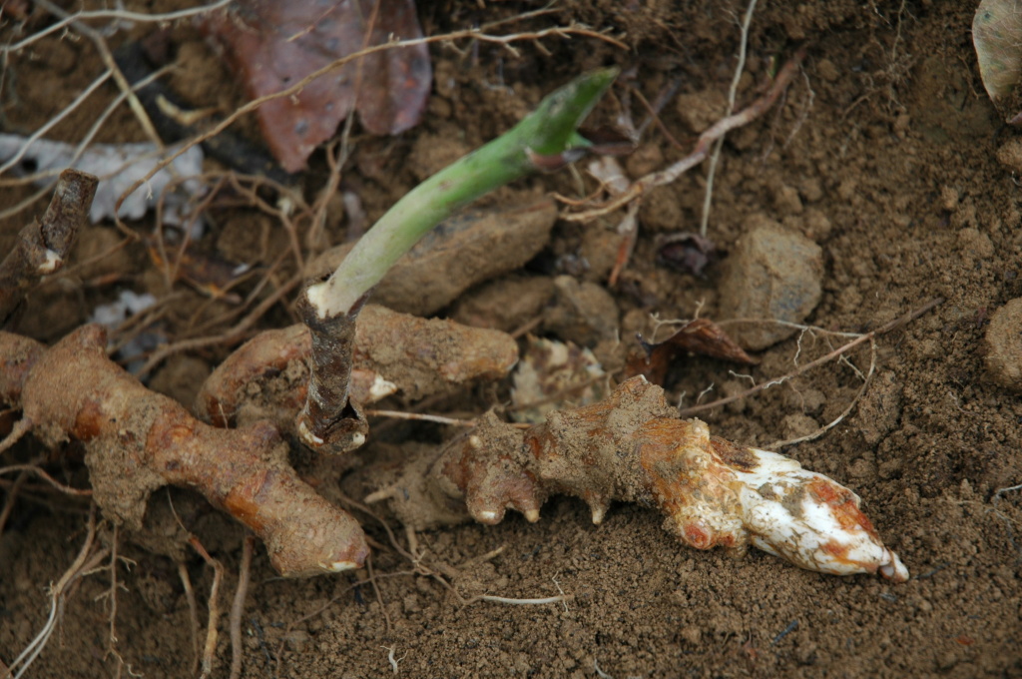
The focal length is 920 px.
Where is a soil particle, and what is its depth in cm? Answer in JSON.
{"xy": [770, 282], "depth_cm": 24.9}
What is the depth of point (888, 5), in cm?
24.0
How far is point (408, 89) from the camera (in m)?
0.287
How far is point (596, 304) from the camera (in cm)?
27.5
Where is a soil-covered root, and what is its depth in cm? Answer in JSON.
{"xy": [647, 475], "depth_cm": 21.2}
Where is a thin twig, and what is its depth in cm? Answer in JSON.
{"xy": [366, 52], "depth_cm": 24.5}
